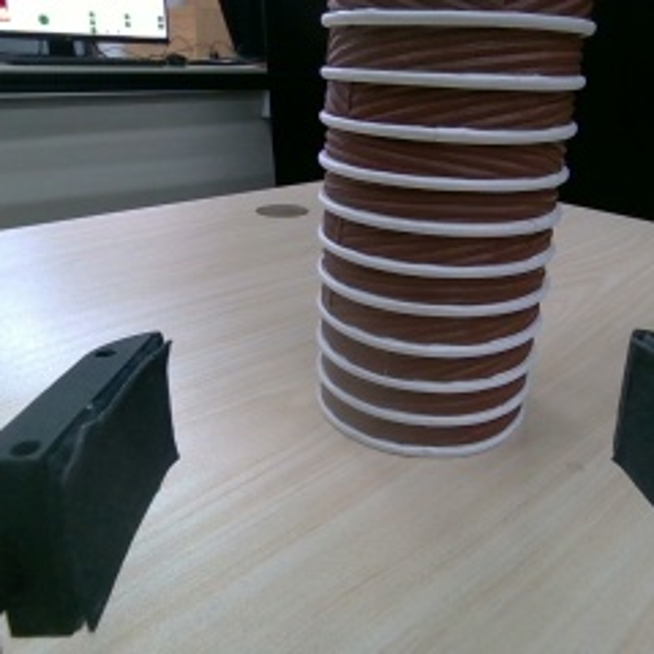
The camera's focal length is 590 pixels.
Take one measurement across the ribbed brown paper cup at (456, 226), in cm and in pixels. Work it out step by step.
Actual size ≈ 7.6 cm
Edges: (326, 222), (552, 229)
Apparent size = √((552 − 326)² + (229 − 222)²) = 226 px
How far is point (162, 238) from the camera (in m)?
0.460
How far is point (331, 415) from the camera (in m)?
0.235
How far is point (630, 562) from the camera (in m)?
0.174
